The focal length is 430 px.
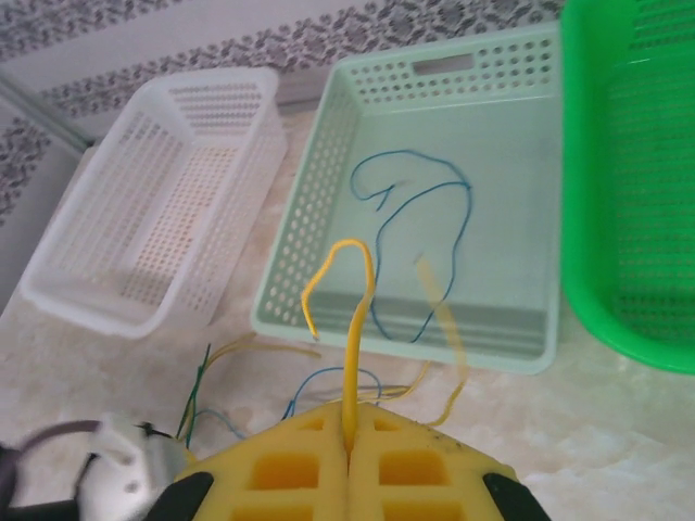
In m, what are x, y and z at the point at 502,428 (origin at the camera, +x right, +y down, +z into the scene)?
(0.127, 0.134, 0.350)

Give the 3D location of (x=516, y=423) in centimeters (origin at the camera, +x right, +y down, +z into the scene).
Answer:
(13.8, 13.0, 34.7)

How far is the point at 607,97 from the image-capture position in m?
0.435

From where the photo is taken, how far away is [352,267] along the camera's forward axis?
1.537 feet

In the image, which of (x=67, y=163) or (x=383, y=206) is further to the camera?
(x=67, y=163)

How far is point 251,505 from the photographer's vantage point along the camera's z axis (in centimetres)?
5.9

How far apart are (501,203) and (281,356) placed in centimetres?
27.9

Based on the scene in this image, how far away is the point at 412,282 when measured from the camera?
0.433 metres

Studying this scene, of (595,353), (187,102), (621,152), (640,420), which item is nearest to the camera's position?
(640,420)

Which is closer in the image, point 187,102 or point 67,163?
point 187,102

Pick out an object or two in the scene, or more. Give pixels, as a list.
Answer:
- yellow cable (353, 326)

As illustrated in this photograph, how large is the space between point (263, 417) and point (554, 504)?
0.270 meters

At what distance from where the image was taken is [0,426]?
22.76 inches

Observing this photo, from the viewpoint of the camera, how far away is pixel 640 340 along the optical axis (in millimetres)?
256

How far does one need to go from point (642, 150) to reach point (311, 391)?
0.394 meters

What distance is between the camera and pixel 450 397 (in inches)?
14.74

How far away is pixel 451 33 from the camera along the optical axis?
510mm

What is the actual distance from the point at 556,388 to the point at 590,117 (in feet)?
0.734
